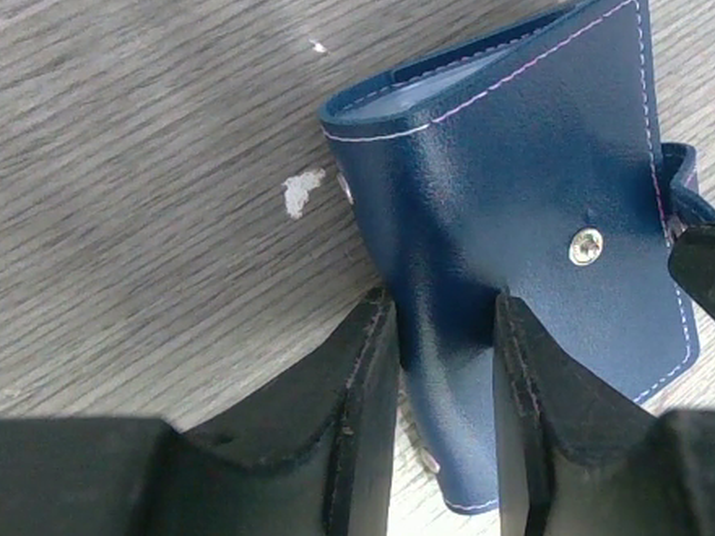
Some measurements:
Which of the point at [163, 324] and the point at [530, 410] is at the greater distance from the camera? Use a full sentence.
Answer:
Between the point at [163, 324] and the point at [530, 410], the more distant from the lens is the point at [163, 324].
Which is at less depth: the point at [151, 140] or the point at [251, 379]? Use a full sentence.
Answer:
Of the point at [151, 140] and the point at [251, 379], the shallower in depth is the point at [151, 140].
I'm wondering how far the point at [600, 421] is from the point at [151, 140]. Use a full sentence.
Answer:
The vector from the point at [151, 140] to the point at [600, 421] has a length of 8.6 cm.
How far back from the lens is the point at [582, 119]? Use a full sentence.
Answer:
Looking through the camera, the point at [582, 119] is about 13.4 cm away.
